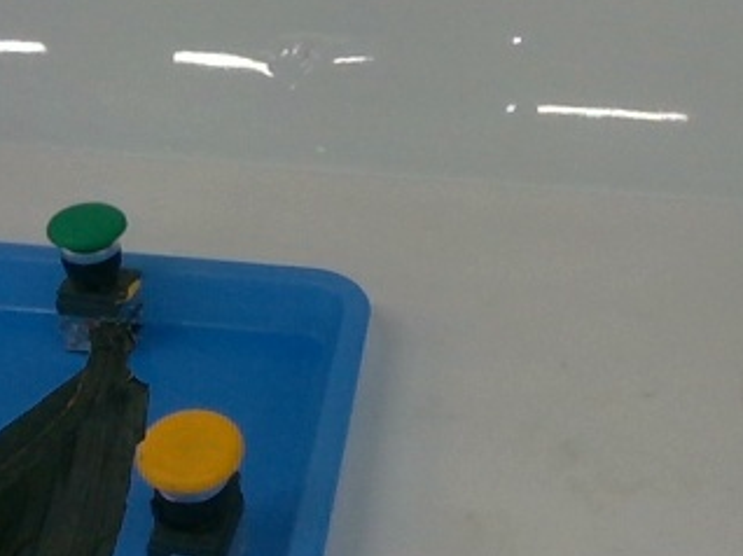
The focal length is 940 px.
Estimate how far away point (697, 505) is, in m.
0.433
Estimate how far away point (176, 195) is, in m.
0.637
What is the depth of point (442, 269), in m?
0.575
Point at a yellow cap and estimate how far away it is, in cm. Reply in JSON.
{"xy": [188, 456], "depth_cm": 33.7}
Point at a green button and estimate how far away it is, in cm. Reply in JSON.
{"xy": [89, 225], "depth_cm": 46.1}
